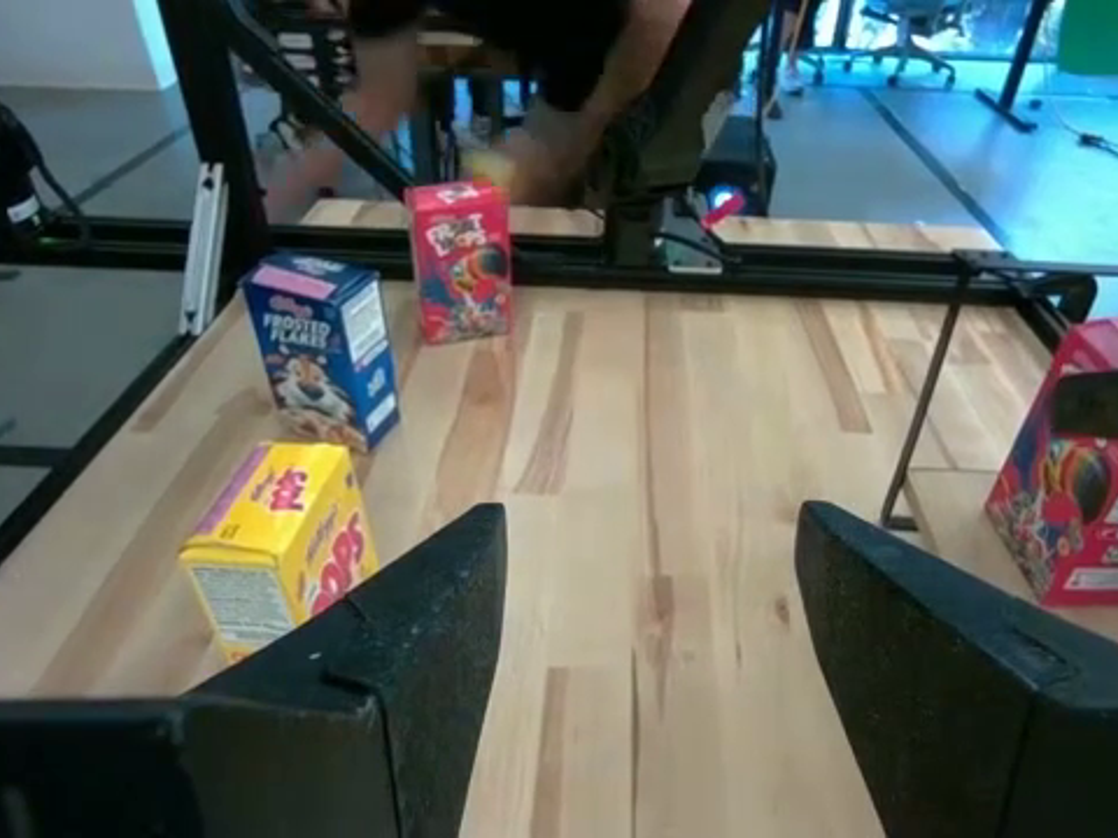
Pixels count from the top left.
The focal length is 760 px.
Is the red box at (460, 210) narrow enough to fit between fingers that open to 33 mm? Format: JSON
=> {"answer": false}
Relative to where the yellow box at (280, 550) is, is the red box at (460, 210) farther from the lens or closer to it? Format: JSON
=> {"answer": "farther"}
Pretend the robot grabs the red box at (460, 210) and brings it to the yellow box at (280, 550). Does the gripper carry it left or right in the frame? Format: JSON
=> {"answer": "left"}
To place the red box at (460, 210) at the yellow box at (280, 550), would a person move it down or up in the picture? Format: JSON
=> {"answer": "down"}
